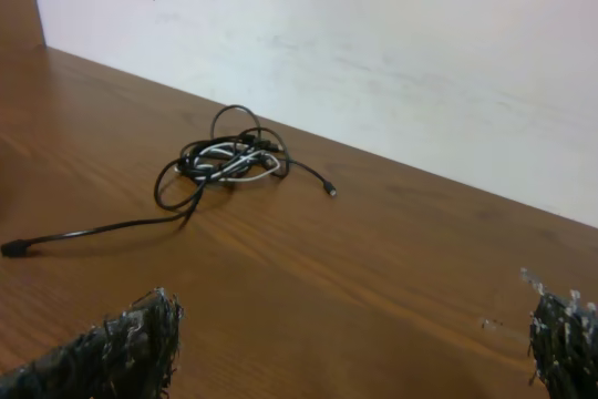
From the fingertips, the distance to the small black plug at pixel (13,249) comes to 36.0 cm.
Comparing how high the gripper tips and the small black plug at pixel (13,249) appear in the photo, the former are lower.
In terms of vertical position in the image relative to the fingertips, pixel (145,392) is further down.
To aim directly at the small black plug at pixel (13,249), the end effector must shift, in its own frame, down.
